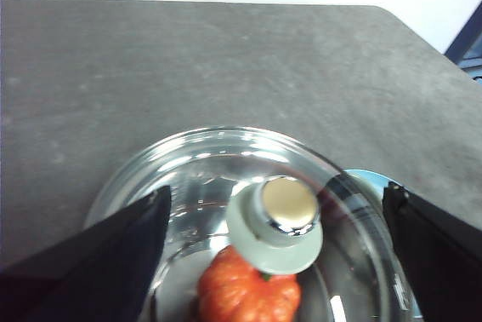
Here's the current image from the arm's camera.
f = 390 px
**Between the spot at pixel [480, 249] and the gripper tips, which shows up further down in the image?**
the spot at pixel [480, 249]

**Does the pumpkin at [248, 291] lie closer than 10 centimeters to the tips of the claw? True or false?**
false

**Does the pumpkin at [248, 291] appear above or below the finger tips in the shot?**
below

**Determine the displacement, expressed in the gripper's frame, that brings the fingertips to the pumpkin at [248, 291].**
left 2.1 centimeters / down 14.0 centimeters / forward 10.0 centimeters

